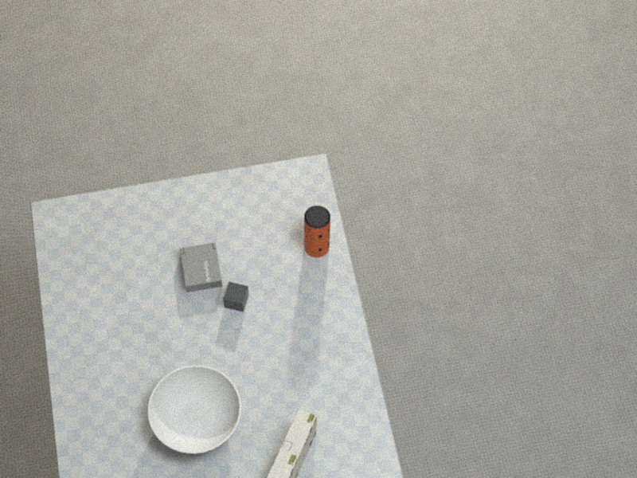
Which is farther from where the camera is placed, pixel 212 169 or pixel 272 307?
pixel 212 169

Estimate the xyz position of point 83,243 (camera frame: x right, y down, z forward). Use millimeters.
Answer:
(-490, 9, 2579)

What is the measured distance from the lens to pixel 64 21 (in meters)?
3.702

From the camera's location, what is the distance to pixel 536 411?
10.288 feet

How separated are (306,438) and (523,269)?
4.013ft

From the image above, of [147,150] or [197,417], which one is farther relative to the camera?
[147,150]

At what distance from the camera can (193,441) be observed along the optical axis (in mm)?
2371

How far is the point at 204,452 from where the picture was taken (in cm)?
231.6

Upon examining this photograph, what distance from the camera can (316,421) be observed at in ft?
7.640

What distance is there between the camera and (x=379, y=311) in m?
3.262

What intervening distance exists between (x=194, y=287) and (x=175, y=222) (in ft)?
0.550

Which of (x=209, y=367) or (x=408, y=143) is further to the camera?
(x=408, y=143)

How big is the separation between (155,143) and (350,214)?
0.595 meters

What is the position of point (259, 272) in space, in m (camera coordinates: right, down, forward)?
(-0.122, 0.070, 2.550)

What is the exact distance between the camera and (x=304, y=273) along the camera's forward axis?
8.368 ft

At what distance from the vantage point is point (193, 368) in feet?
7.854

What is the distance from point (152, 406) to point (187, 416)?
0.076 metres

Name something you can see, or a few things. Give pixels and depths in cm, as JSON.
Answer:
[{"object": "block", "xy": [236, 296], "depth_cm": 247.9}, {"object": "bowl", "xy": [194, 409], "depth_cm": 240.5}]
